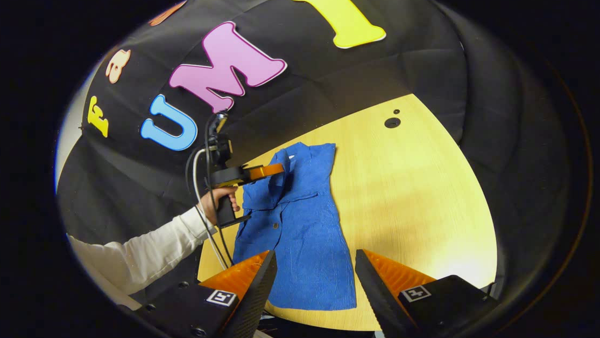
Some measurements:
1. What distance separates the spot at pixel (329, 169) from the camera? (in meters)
about 0.527 meters
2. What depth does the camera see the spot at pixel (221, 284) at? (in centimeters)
about 7.6 centimeters
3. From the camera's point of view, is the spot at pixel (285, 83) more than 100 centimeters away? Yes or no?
no
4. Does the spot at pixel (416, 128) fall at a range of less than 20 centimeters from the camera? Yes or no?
no
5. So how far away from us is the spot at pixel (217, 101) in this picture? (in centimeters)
about 56.5 centimeters
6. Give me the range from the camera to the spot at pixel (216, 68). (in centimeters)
about 42.7 centimeters
